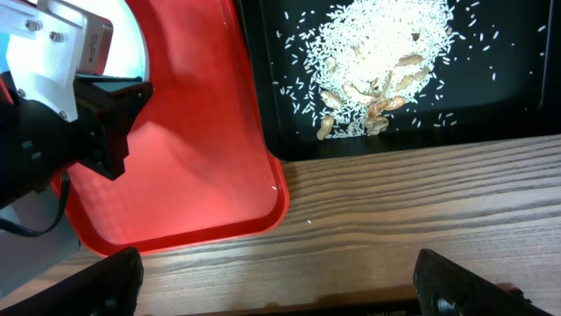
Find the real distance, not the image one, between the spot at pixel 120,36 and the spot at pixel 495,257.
approx. 467 millimeters
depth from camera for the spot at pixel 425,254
approx. 89 millimeters
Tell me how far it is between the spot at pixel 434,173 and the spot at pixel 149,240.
approx. 356 millimeters
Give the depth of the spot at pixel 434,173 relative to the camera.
approx. 292 millimeters
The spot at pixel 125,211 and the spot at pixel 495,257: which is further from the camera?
the spot at pixel 125,211
